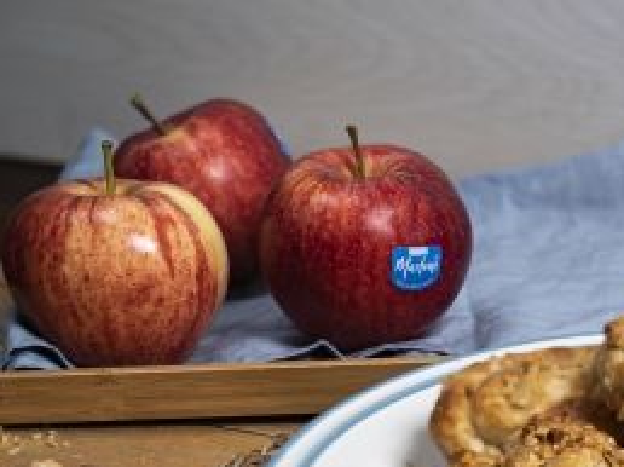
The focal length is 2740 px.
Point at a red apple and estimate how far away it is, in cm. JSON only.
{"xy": [364, 245], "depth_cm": 103.5}
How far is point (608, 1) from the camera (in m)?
1.239
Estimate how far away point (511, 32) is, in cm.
126.4
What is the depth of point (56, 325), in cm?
101.0
